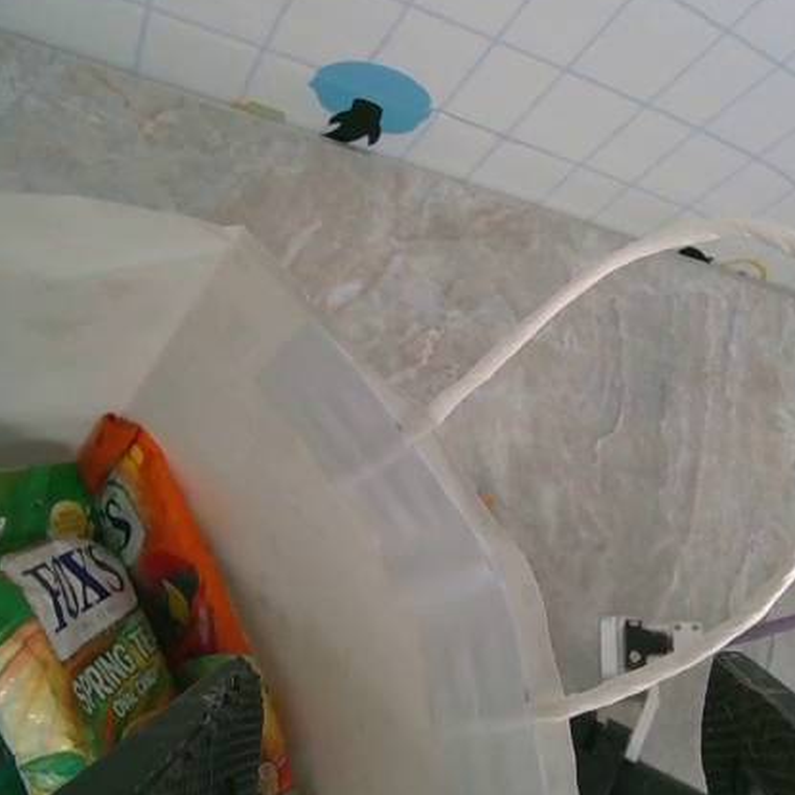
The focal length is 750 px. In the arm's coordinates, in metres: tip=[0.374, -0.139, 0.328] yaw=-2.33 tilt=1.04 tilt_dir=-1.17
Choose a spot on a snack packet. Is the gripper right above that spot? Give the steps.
Snack packet: pixel (56, 638)
Going straight down, the gripper lands at: (92, 756)
Gap right in the picture ≈ -0.039 m
Gap up in the picture ≈ 0.024 m
Picture right, in the arm's axes = (cos(yaw), sin(yaw)) = (cos(-2.33), sin(-2.33)) = (-0.688, -0.725)
Picture up, in the arm's axes = (-sin(yaw), cos(yaw)) = (0.725, -0.688)
Move = gap right × picture right + gap up × picture up = -0.039 × (-0.688, -0.725) + 0.024 × (0.725, -0.688) = (0.044, 0.012) m
Goal = tip + move = (0.374, -0.139) + (0.044, 0.012) = (0.418, -0.127) m
Distance to move = √(0.044² + 0.012²) = 0.046 m
Lined up (within 0.02 m)? 0.046 ≥ 0.02, so no
